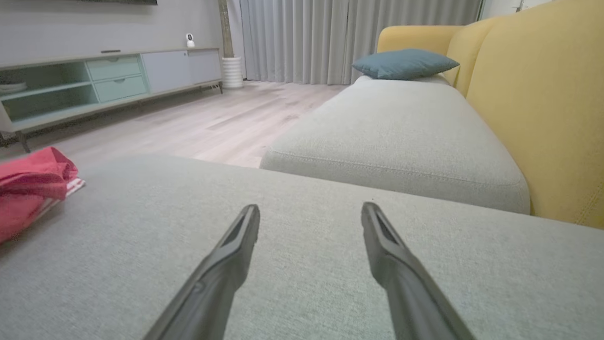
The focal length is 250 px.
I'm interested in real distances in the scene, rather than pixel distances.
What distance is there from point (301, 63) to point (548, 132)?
356.0 cm

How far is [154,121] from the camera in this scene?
2.060m

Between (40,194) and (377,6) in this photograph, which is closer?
(40,194)

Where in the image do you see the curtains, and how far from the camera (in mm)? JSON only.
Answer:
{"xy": [337, 32], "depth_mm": 3362}

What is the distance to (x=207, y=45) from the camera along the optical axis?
10.649 feet

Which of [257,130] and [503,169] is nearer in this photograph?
[503,169]

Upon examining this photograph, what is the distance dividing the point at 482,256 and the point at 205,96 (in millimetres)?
3144

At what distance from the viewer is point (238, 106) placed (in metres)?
2.460

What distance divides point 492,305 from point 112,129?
231.8 cm

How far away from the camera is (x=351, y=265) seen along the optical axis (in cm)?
20.4

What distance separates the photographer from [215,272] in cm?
7.1

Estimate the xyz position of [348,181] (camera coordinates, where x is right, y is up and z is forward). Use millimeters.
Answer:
(94, -24, 507)

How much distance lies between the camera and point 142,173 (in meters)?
0.394

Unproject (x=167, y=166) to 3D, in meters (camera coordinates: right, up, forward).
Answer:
(-0.222, 0.005, 0.421)

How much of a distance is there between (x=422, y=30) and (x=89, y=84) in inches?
106.28

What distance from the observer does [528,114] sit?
0.553 meters

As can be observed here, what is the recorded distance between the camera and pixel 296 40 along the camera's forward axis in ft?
11.790

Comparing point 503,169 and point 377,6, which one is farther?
point 377,6
